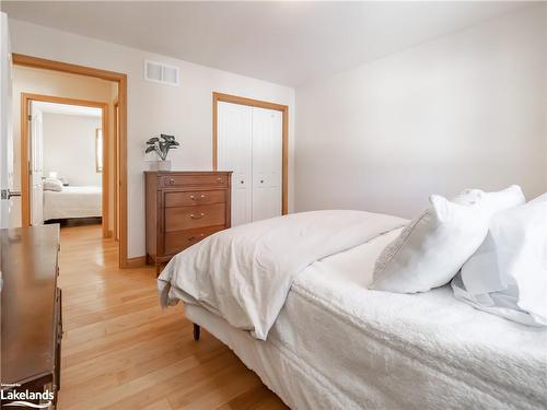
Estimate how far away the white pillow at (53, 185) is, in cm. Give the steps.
Edges: (42, 184), (63, 185)
Actual size ≈ 40.6 cm
Size in pixels = √((63 − 42)² + (185 − 184)²) = 21 px
Focal length ≈ 290 px
Depth = focal length × actual size / size in pixels = 290 × 40.6 / 21 = 560.7 cm
